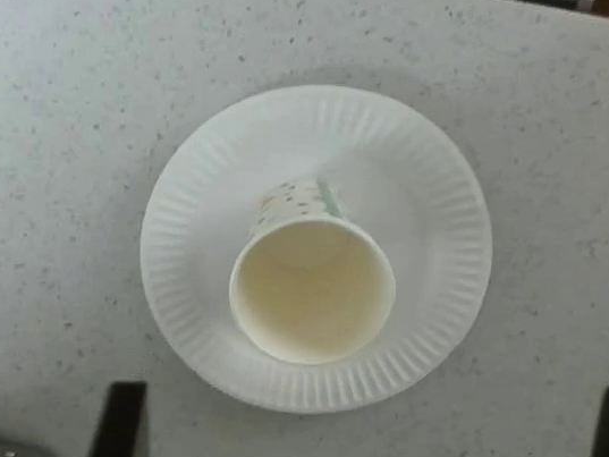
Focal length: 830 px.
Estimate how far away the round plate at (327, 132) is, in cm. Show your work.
Real size ≈ 22.3 cm
Opposite edges: (141, 250), (491, 250)
Size in the image = 491 − 141 = 350 px
Distance = focal length × real size ÷ size in the image = 830 × 22.3 ÷ 350 = 52.9 cm
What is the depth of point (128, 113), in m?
0.509
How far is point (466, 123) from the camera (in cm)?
50.5
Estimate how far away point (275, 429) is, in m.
0.617
